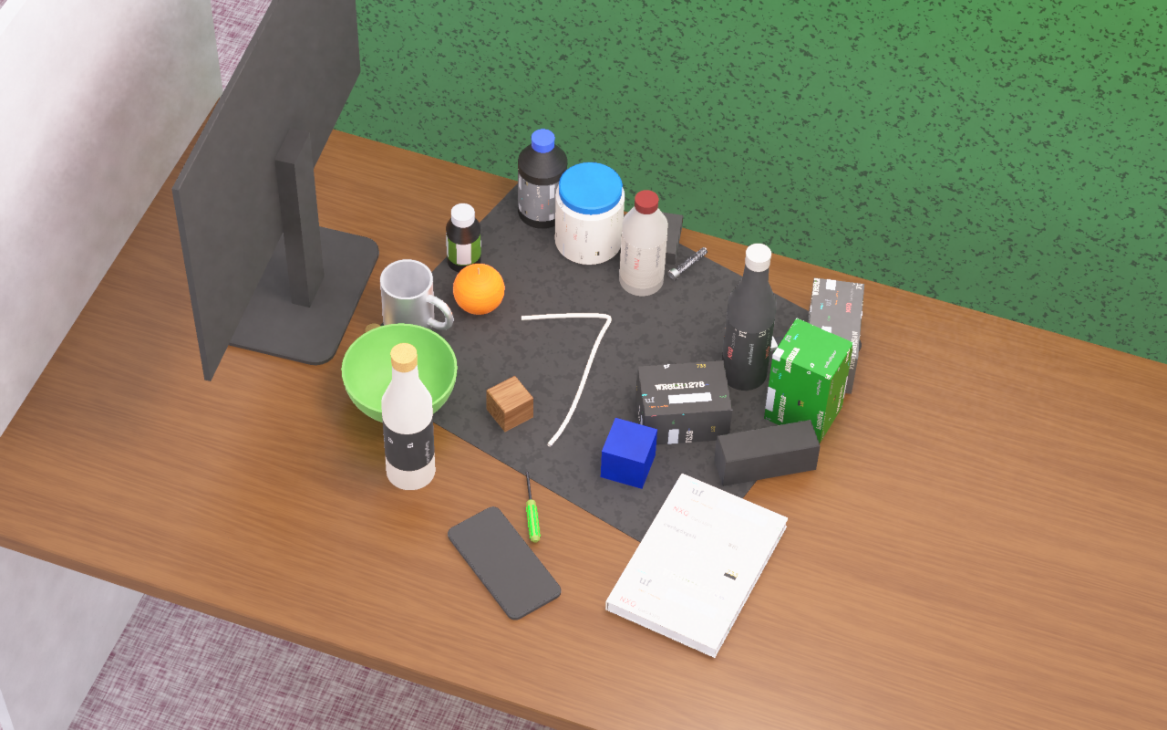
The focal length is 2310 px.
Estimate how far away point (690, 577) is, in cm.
273.6
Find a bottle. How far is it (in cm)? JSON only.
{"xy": [462, 238], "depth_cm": 299.1}
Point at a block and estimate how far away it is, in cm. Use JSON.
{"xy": [767, 453], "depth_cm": 281.0}
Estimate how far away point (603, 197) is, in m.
2.981
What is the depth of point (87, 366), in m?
2.935
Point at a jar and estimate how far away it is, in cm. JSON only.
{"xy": [589, 213], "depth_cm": 297.7}
